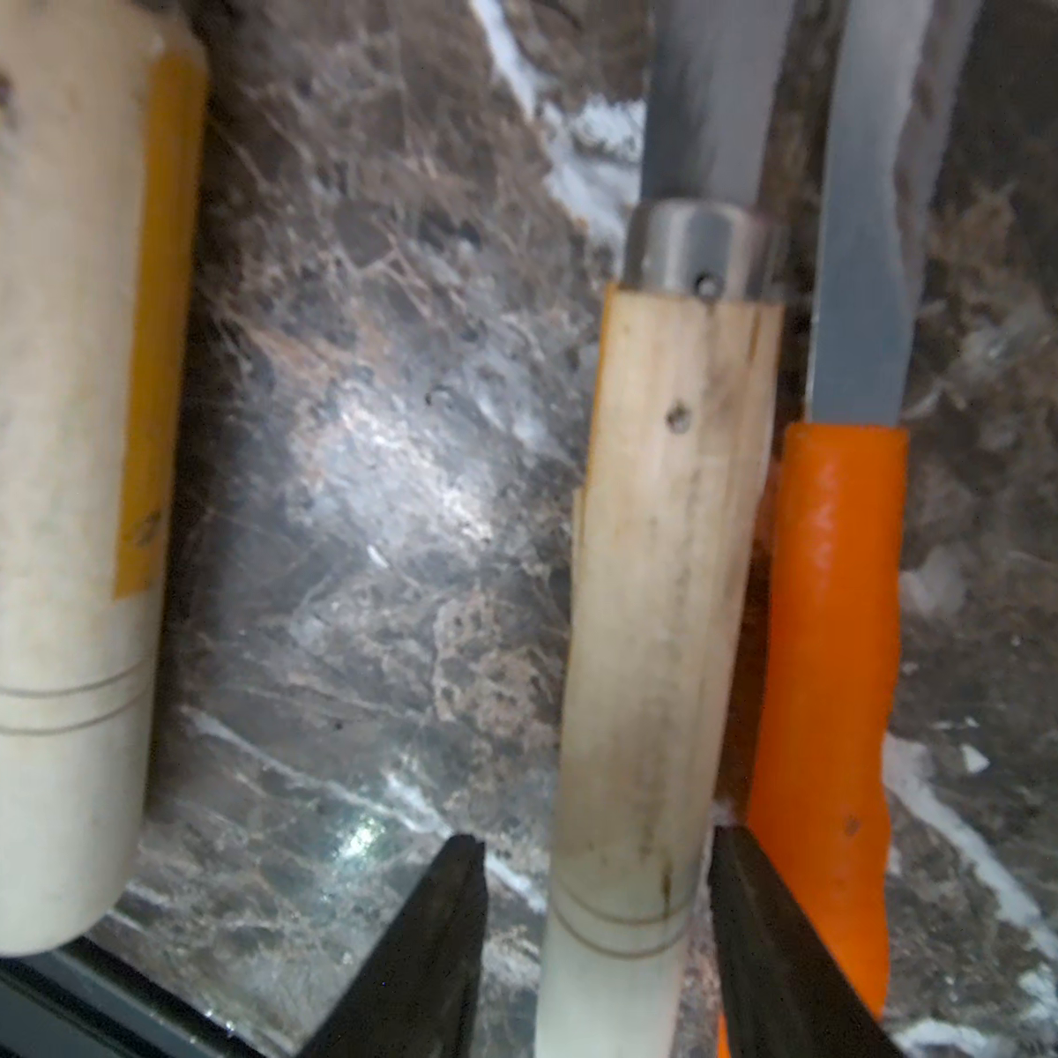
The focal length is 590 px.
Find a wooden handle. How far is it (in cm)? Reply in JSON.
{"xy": [685, 391], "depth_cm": 6.4}
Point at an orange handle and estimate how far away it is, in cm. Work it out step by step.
Pixel: (815, 802)
Opposite edges: (762, 716), (888, 720)
Size in pixels = sqrt((888 - 762)**2 + (720 - 716)**2) = 126 px
True size ~ 1.7 cm
Depth = focal length * true size / size in pixels = 590 * 1.7 / 126 = 8.0 cm
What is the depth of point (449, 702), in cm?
10.2
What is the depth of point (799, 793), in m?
0.084
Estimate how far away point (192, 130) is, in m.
0.068
